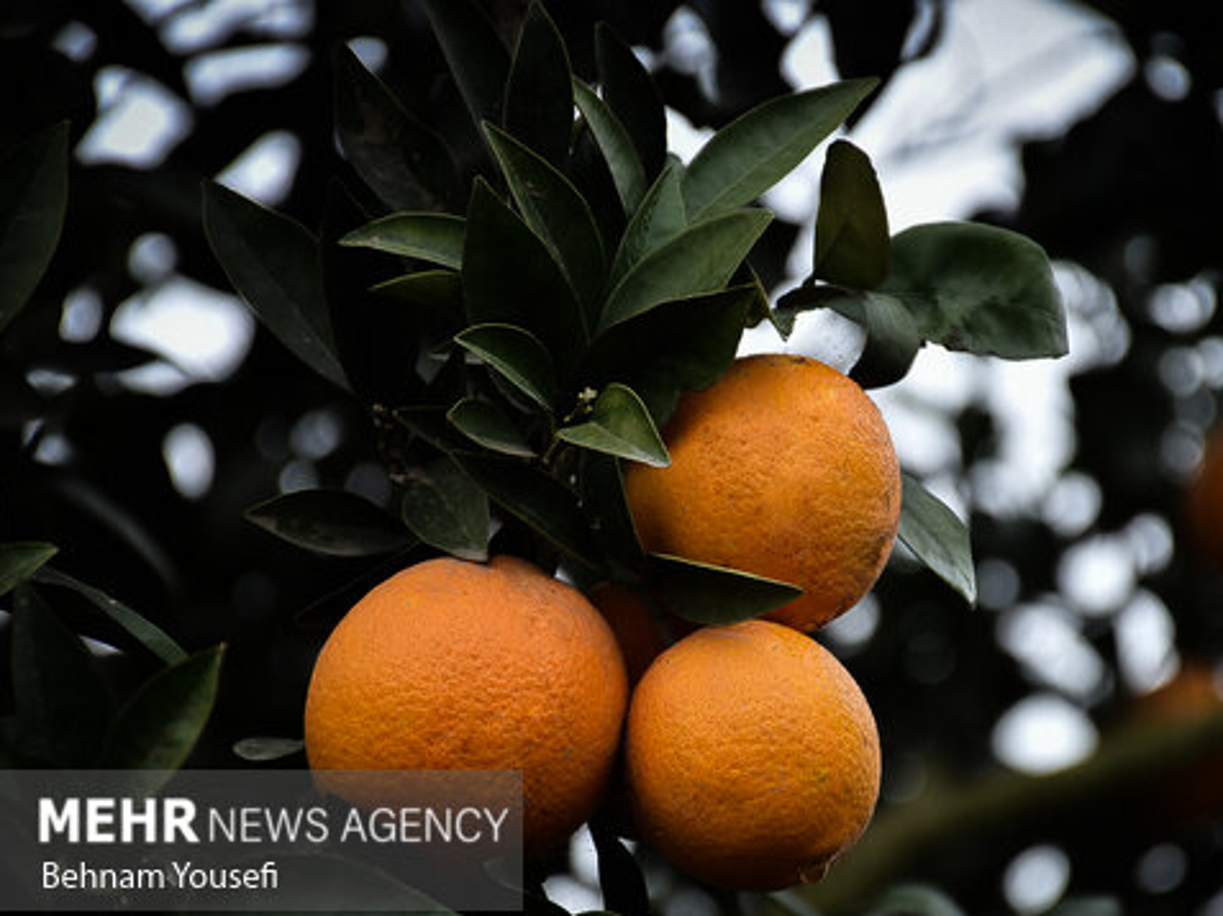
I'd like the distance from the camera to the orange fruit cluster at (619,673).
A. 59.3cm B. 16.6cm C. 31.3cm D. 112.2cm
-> A
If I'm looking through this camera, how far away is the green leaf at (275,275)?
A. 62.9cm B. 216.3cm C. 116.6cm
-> A
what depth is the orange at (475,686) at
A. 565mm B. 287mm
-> A
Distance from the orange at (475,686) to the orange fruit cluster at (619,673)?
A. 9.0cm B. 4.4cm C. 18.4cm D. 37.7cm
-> B
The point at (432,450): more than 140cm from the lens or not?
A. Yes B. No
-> B
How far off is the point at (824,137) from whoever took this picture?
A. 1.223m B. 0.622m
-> B
